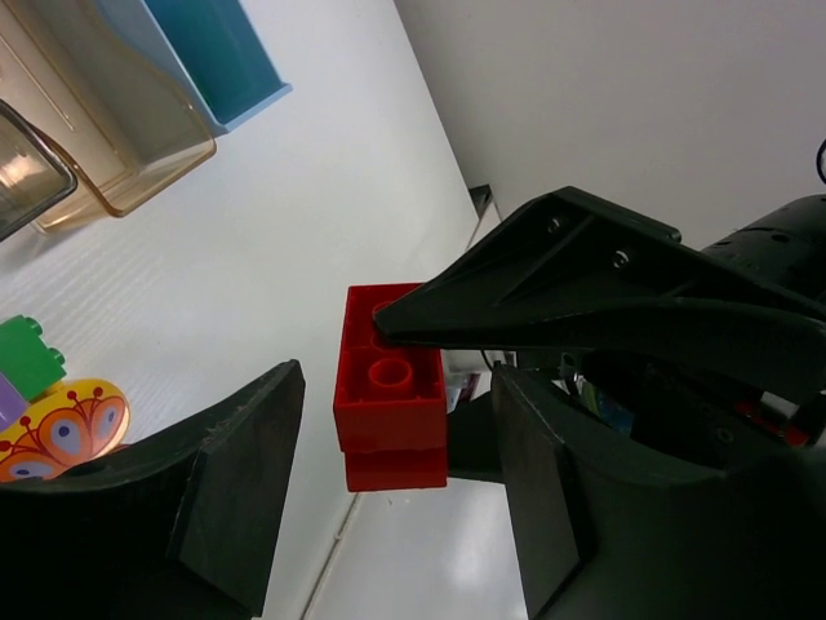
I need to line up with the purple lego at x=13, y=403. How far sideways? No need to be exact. Something like 15 cm left.
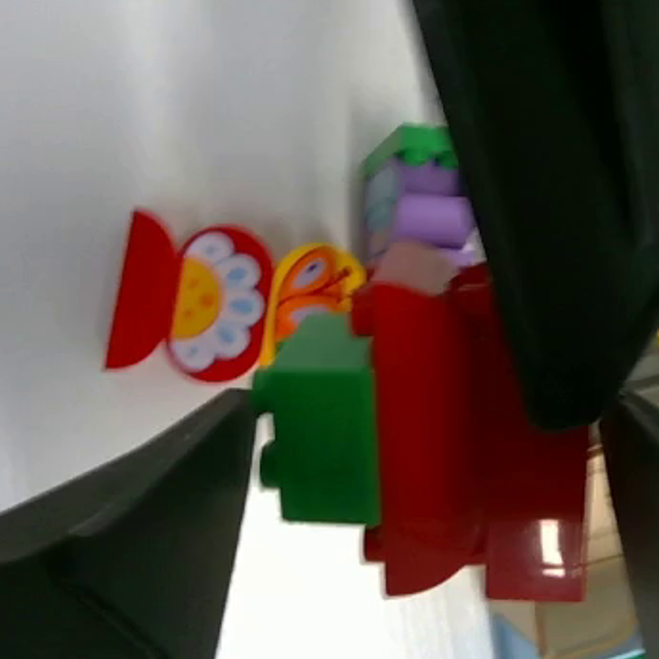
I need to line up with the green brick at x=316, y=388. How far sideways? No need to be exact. Something like 2 cm left.
